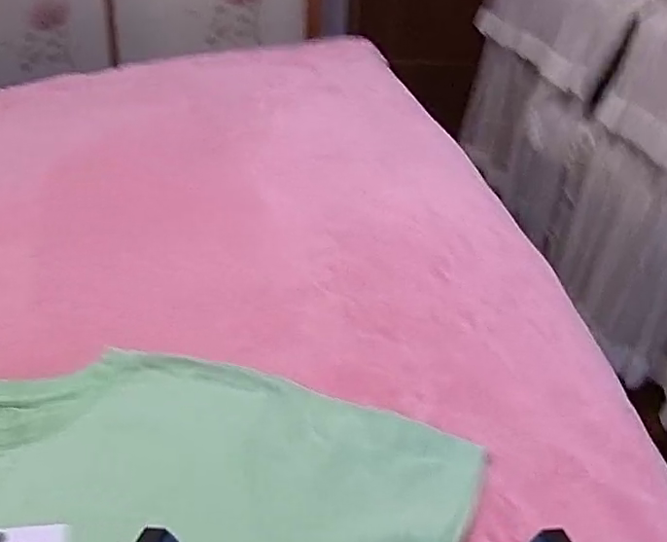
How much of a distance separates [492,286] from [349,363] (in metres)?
0.174

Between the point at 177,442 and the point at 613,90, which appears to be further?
the point at 613,90

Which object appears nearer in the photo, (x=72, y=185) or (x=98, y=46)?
(x=72, y=185)

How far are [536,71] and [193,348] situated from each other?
1380 mm

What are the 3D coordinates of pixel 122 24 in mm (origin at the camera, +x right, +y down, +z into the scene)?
(-753, -915, 1930)

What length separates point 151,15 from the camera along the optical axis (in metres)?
1.933

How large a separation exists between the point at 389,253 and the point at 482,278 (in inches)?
3.82

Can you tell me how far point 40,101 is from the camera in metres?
1.206

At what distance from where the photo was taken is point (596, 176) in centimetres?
116.5

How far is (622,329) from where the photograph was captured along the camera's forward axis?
3.615ft

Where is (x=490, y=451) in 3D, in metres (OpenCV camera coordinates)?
(0.110, 0.123, 0.388)

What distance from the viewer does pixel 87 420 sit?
410 millimetres

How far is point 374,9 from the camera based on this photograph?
259.1cm

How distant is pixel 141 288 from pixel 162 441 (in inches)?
7.97

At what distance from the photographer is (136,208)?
0.699 metres

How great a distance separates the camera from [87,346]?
485 mm

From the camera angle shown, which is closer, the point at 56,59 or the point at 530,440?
the point at 530,440

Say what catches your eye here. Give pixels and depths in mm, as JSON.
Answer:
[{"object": "green T-shirt", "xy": [155, 485], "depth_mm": 362}, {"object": "pink bed", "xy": [155, 173], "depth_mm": 784}]
